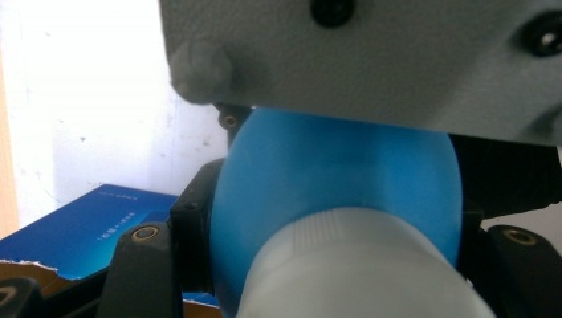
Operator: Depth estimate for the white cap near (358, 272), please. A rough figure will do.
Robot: about 5 cm
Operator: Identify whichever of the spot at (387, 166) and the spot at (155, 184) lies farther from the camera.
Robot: the spot at (155, 184)
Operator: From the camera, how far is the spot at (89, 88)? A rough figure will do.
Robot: about 34 cm
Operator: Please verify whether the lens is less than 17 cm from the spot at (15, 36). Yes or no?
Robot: no
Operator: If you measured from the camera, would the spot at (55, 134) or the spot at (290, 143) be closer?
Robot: the spot at (290, 143)
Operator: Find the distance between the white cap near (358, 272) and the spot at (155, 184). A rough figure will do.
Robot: about 37 cm
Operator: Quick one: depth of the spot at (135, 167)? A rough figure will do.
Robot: about 36 cm
